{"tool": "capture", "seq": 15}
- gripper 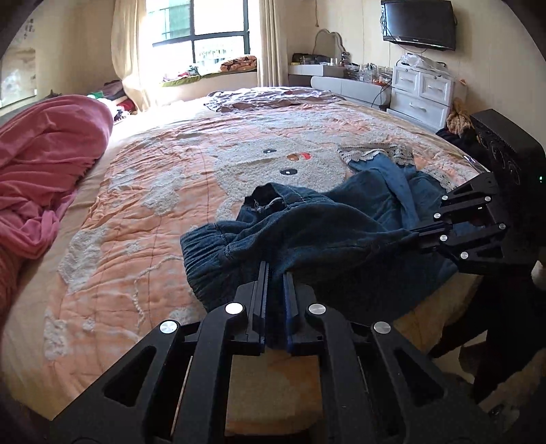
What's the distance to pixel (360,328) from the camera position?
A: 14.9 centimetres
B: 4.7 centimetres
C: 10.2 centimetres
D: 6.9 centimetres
D
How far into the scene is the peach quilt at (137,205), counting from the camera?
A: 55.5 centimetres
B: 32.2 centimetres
B
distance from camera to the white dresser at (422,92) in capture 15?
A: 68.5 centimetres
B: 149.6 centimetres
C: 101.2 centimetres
C
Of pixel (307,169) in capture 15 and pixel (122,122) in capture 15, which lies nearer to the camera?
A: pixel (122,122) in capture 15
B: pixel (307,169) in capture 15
B
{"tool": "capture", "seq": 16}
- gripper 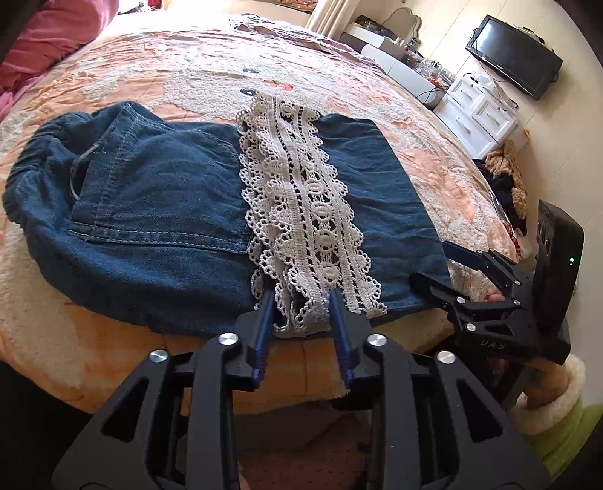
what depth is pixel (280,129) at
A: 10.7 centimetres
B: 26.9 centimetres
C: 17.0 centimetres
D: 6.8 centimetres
C
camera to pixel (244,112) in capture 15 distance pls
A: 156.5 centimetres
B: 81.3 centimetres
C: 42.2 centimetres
B
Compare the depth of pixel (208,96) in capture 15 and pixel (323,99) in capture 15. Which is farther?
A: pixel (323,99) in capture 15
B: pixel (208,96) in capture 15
B
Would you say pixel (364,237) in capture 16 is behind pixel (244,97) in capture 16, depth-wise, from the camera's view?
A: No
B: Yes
A
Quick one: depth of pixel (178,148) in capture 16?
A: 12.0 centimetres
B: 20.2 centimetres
A
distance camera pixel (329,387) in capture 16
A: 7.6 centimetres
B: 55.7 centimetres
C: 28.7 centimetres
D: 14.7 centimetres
D
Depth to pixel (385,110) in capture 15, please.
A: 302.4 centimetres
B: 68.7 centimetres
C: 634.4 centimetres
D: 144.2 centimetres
D
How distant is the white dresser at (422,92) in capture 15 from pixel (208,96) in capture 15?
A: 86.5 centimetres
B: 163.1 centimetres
B
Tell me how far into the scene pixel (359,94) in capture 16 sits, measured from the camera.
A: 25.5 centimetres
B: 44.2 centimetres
B
